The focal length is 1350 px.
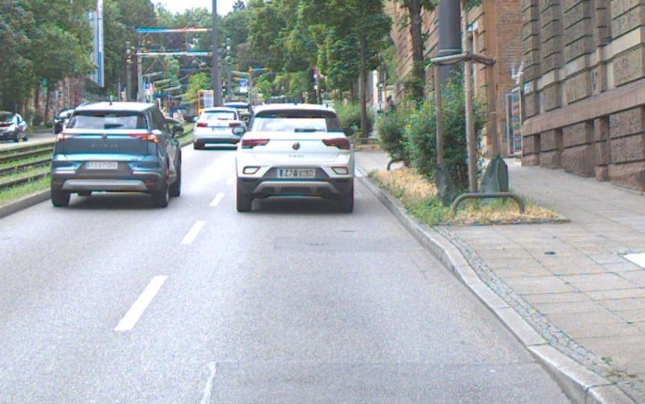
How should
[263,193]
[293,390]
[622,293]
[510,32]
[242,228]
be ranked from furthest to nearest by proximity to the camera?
[510,32], [263,193], [242,228], [622,293], [293,390]

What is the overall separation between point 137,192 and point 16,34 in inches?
2236

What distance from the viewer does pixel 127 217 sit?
19062mm

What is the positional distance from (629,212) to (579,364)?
29.9 feet

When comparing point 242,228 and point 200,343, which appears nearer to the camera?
point 200,343

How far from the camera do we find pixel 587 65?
24.2 m

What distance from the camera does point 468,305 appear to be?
10726 millimetres

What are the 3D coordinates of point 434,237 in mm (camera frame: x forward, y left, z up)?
(14824, -1227, -363)

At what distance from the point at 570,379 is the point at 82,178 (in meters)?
12.9

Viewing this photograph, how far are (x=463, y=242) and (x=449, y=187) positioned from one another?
147 inches

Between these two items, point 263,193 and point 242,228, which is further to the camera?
point 263,193

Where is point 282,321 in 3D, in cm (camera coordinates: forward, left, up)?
(992, 30, -82)

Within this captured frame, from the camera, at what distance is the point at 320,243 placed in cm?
1568

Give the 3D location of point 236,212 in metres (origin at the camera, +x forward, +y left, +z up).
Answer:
(19.93, 1.26, -0.15)

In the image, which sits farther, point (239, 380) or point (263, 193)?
point (263, 193)

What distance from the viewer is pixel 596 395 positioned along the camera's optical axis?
23.8ft

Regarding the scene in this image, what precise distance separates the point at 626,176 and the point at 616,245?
26.6ft

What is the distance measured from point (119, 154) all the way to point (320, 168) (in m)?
3.05

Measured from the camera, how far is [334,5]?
141 feet

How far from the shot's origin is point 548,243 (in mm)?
13820

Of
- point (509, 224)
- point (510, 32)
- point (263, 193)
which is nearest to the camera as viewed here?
point (509, 224)

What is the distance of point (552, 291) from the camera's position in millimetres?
10974

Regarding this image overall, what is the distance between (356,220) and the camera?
18755 mm
